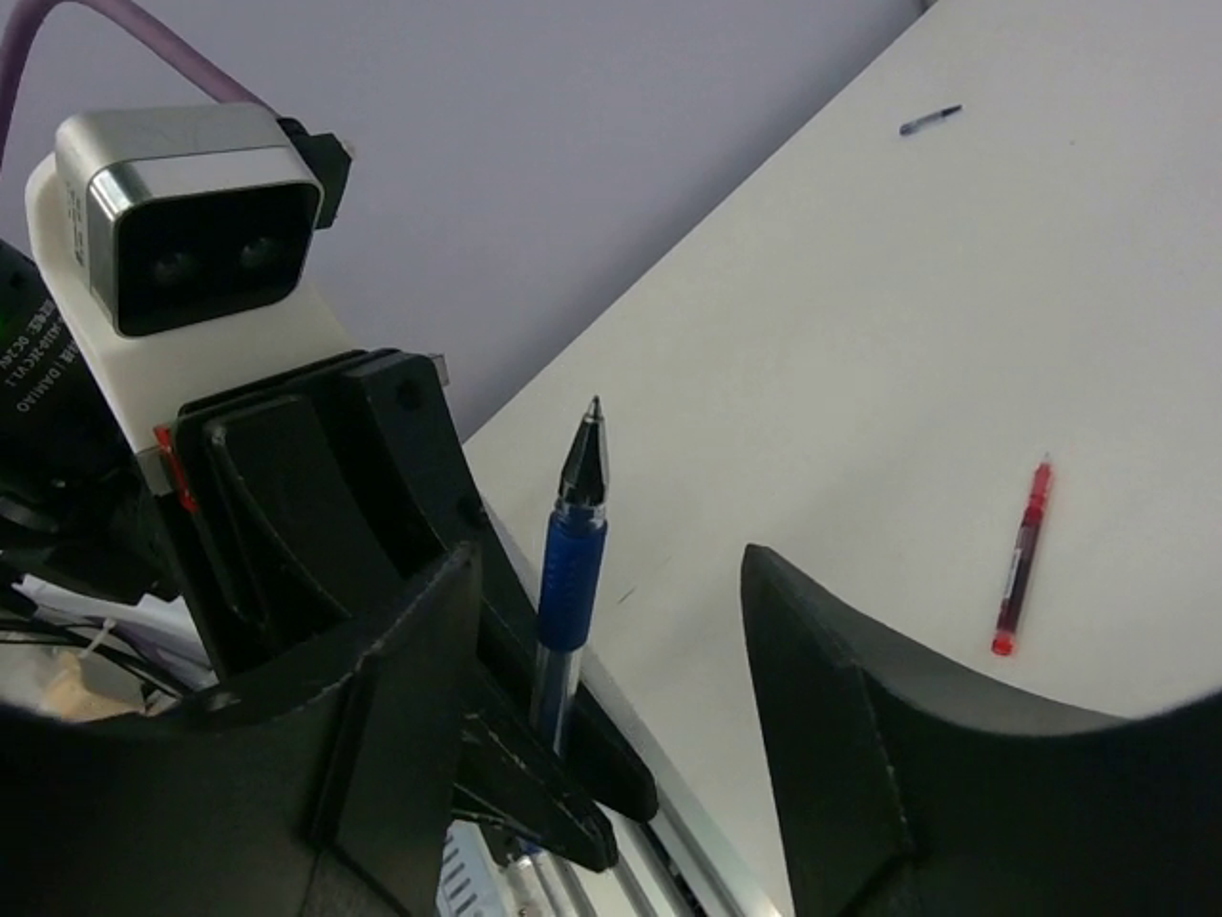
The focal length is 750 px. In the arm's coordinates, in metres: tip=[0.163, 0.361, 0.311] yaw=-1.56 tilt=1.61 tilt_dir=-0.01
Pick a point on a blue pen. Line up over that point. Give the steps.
Blue pen: pixel (579, 516)
Going straight down, the gripper lands at: (944, 885)
Error right in the image ≈ 0.010 m, after correcting for the viewing angle (in raw pixels, the point is left of the landing spot)
Error up in the image ≈ -0.010 m, after correcting for the viewing angle (in raw pixels, the point is above the landing spot)
Image right, in the arm's axes = (cos(yaw), sin(yaw)) = (cos(-1.56), sin(-1.56)) = (0.011, -1.000)
Image up, in the arm's axes = (-sin(yaw), cos(yaw)) = (1.000, 0.011)
Move = error right × image right + error up × image up = 0.010 × (0.011, -1.000) + (-0.010) × (1.000, 0.011) = (-0.010, -0.010) m
Goal = tip + move = (0.163, 0.361) + (-0.010, -0.010) = (0.153, 0.351) m
Length of the move = √((-0.010)² + (-0.010)²) = 0.014 m
Lined up already (within 0.02 m)? 0.014 < 0.02, so yes
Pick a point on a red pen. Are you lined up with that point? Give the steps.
Red pen: pixel (1028, 533)
Going straight down, the gripper lands at: (944, 885)
Error right in the image ≈ 0.093 m
Error up in the image ≈ 0.157 m
Image right, in the arm's axes = (cos(yaw), sin(yaw)) = (cos(-1.56), sin(-1.56)) = (0.011, -1.000)
Image up, in the arm's axes = (-sin(yaw), cos(yaw)) = (1.000, 0.011)
Move = error right × image right + error up × image up = 0.093 × (0.011, -1.000) + 0.157 × (1.000, 0.011) = (0.158, -0.091) m
Goal = tip + move = (0.163, 0.361) + (0.158, -0.091) = (0.321, 0.270) m
Length of the move = √(0.158² + (-0.091)²) = 0.182 m
Lined up (within 0.02 m)? 0.182 ≥ 0.02, so no
